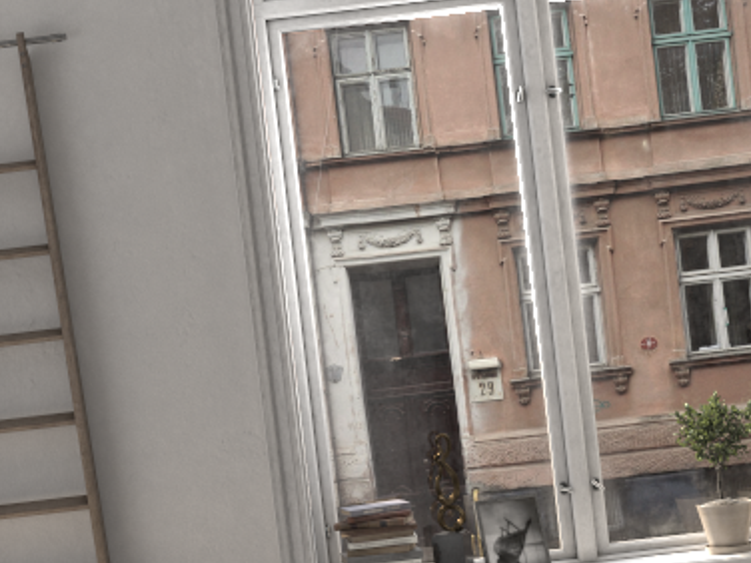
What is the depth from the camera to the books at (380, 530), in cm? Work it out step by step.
Edge pixels: (338, 533), (416, 527)
Physical size across the line of sight ~ 25.2 cm
Apparent size = sqrt((416 - 338)**2 + (533 - 527)**2) = 78 px
Focal length ~ 1770 px
Depth = focal length * physical size / apparent size = 1770 * 25.2 / 78 = 571.8 cm
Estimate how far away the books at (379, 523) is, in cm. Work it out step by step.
Edge pixels: (333, 525), (415, 521)
Physical size across the line of sight ~ 26.4 cm
Apparent size = sqrt((415 - 333)**2 + (525 - 521)**2) = 82 px
Depth = focal length * physical size / apparent size = 1770 * 26.4 / 82 = 569.9 cm
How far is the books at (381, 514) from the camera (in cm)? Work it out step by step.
Edge pixels: (340, 514), (412, 511)
Physical size across the line of sight ~ 23.3 cm
Apparent size = sqrt((412 - 340)**2 + (514 - 511)**2) = 72 px
Depth = focal length * physical size / apparent size = 1770 * 23.3 / 72 = 572.8 cm
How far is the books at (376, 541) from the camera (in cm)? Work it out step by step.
Edge pixels: (344, 545), (417, 540)
Physical size across the line of sight ~ 23.7 cm
Apparent size = sqrt((417 - 344)**2 + (545 - 540)**2) = 73 px
Depth = focal length * physical size / apparent size = 1770 * 23.7 / 73 = 574.6 cm
